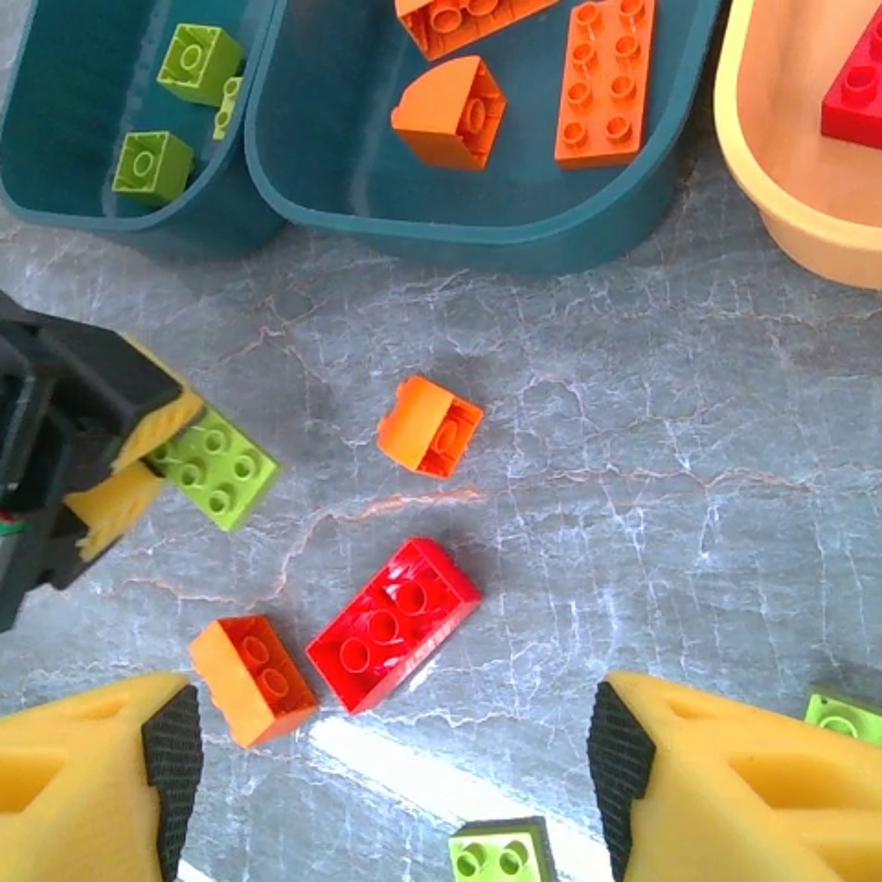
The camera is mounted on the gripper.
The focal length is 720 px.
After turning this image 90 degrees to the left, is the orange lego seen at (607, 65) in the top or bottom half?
top
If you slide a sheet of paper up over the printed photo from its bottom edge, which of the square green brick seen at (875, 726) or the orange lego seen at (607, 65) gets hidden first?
the square green brick
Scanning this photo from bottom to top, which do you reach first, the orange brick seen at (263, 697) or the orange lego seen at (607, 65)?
the orange brick
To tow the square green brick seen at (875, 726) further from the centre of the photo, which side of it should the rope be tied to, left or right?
right
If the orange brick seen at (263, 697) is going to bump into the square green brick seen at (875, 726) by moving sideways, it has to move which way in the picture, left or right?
right
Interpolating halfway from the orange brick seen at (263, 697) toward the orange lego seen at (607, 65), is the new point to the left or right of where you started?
right
